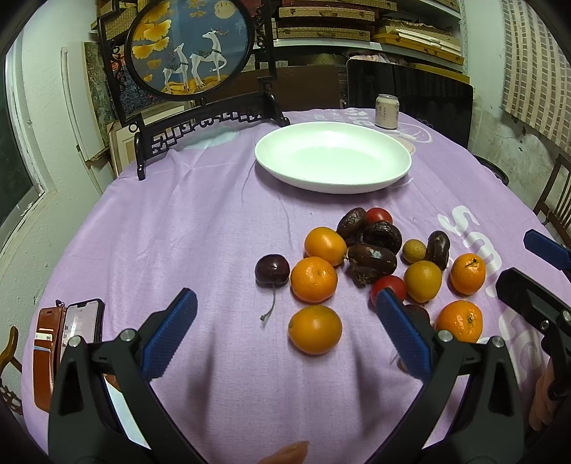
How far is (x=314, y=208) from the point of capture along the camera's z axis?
0.270m

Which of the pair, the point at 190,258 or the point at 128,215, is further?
the point at 128,215

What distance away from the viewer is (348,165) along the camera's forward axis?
1.110 ft

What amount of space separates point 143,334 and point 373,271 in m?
0.164

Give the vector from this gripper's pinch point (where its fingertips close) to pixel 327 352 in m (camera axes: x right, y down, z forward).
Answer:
(0.031, 0.059, 0.012)

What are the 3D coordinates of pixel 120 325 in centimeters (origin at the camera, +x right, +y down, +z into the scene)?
(-16.5, 9.9, 15.6)

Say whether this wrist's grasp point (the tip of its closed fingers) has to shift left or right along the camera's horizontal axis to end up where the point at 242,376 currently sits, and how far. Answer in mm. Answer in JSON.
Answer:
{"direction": "left", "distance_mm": 31}

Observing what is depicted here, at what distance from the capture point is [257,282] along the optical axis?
0.196 metres

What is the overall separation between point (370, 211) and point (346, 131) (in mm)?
264

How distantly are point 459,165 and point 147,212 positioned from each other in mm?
582

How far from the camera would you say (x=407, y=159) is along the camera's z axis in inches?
11.63

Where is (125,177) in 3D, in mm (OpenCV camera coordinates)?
(-384, -117, 416)

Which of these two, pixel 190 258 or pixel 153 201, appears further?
pixel 153 201

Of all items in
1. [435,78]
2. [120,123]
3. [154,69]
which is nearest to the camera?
[154,69]

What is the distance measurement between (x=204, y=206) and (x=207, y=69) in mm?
362

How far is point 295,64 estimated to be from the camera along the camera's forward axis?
3.338 ft

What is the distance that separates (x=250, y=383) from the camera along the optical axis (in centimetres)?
12.7

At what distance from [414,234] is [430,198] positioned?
0.092 m

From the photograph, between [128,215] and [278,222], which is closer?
[278,222]

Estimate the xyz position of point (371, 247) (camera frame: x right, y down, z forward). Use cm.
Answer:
(7.0, 1.8, 17.0)

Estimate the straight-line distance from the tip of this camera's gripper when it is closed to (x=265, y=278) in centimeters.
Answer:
5.3

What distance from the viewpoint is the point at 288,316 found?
0.552 ft

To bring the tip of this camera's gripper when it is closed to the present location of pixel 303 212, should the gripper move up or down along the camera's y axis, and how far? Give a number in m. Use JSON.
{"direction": "up", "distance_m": 0.052}

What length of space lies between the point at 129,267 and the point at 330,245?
232 millimetres

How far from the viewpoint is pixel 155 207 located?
303 millimetres

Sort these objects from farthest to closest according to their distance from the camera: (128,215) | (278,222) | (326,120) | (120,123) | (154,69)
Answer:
(326,120), (120,123), (154,69), (128,215), (278,222)

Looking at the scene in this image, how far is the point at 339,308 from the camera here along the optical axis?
170 mm
